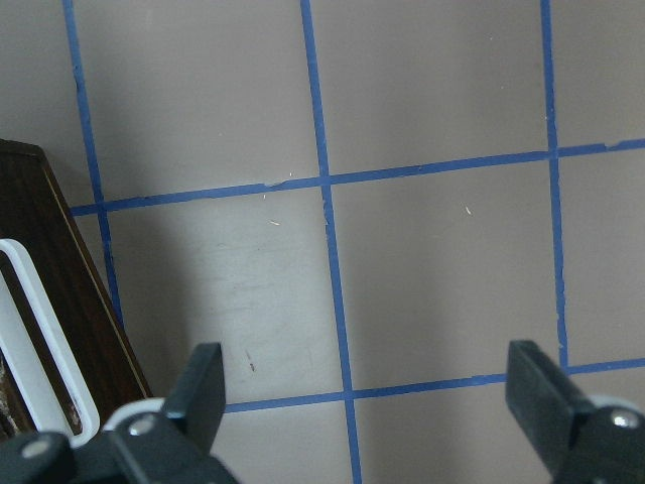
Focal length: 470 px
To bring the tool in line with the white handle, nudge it left.
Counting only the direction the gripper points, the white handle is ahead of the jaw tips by 6.1 inches.
